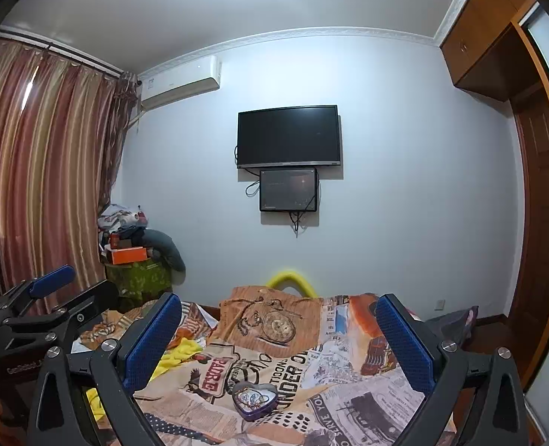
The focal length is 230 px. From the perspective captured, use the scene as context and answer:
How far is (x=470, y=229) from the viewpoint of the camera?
131.0 cm

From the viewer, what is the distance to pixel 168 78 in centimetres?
167.5

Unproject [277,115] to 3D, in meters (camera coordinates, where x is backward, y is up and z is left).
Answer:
(-1.541, 0.777, -0.023)

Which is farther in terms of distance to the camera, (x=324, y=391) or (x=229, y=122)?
(x=229, y=122)

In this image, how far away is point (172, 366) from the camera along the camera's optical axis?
1.787ft

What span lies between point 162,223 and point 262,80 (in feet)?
4.925

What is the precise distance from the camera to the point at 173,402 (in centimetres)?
35.9

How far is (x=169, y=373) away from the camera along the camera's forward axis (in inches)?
18.41

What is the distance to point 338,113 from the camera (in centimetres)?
151.0

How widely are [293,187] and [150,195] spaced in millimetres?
1346

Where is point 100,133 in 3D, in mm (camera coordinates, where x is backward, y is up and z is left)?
(-1621, 880, 1664)

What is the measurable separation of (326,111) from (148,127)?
171.0 centimetres

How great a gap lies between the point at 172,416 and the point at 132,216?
172.0cm

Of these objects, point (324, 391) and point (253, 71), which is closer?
point (324, 391)

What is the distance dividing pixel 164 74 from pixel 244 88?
867 mm

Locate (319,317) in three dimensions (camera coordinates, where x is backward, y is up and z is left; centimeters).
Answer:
(-89.6, -39.2, -18.8)

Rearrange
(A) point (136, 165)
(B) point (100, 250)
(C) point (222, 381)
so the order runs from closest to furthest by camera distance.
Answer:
1. (C) point (222, 381)
2. (B) point (100, 250)
3. (A) point (136, 165)

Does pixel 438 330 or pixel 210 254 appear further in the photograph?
pixel 210 254

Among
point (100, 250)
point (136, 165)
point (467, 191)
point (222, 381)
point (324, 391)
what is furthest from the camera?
point (136, 165)

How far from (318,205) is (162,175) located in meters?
1.383

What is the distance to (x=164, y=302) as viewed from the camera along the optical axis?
10.7 centimetres

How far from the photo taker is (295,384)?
452mm

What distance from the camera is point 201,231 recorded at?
181.7cm
